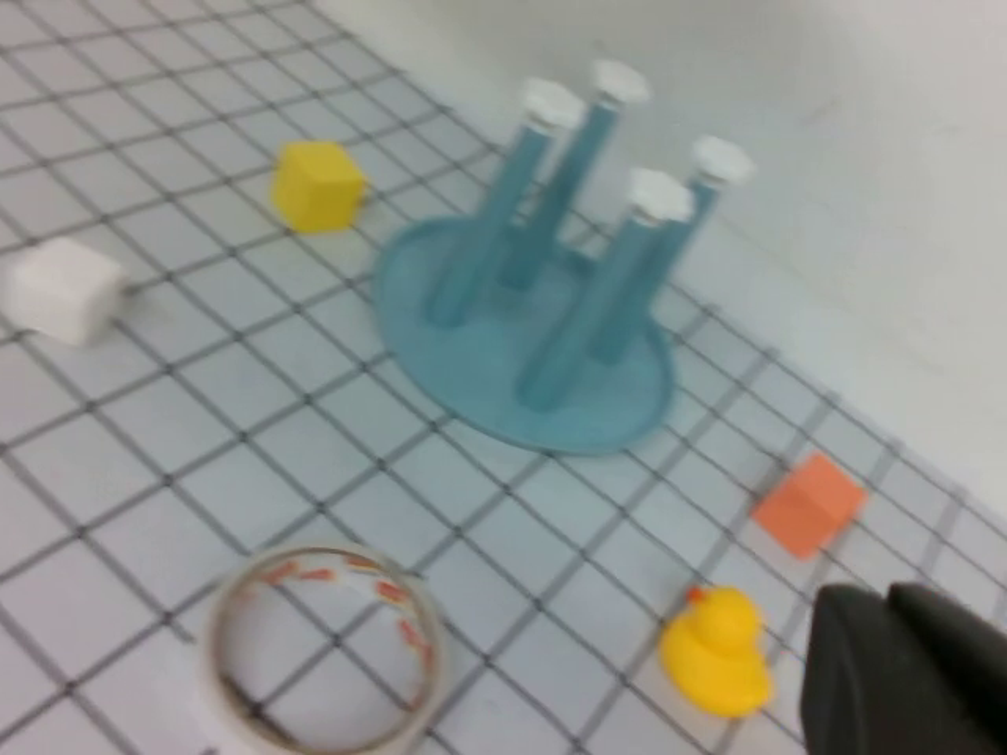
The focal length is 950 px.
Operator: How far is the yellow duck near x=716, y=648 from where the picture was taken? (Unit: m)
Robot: In this image, the depth of the yellow duck near x=716, y=648 is roughly 0.397 m.
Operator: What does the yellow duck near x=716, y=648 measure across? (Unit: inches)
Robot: A gripper closing on the yellow duck near x=716, y=648 needs an opening of about 1.8 in.
